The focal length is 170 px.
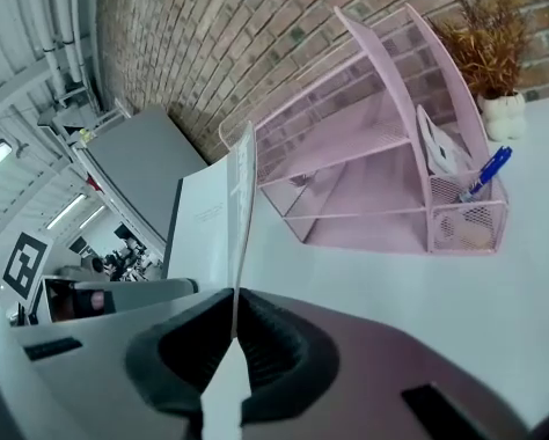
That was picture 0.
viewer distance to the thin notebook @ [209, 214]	6.4 inches
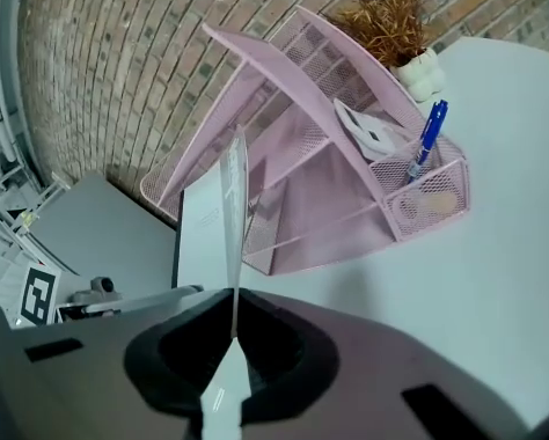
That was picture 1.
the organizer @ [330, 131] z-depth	4.6 inches
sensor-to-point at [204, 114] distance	18.6 inches
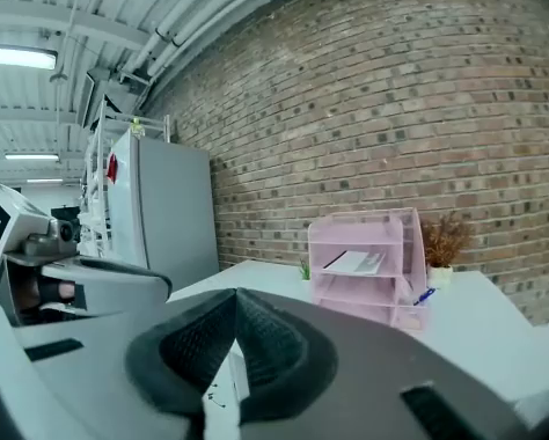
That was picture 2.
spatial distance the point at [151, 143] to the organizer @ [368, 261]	40.5 inches
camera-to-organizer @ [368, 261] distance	19.0 inches
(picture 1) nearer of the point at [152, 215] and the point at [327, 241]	the point at [327, 241]
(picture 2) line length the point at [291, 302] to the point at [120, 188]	38.6 inches
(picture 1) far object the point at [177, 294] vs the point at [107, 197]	the point at [107, 197]
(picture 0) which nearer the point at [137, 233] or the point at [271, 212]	the point at [271, 212]
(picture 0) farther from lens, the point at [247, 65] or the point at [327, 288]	the point at [247, 65]
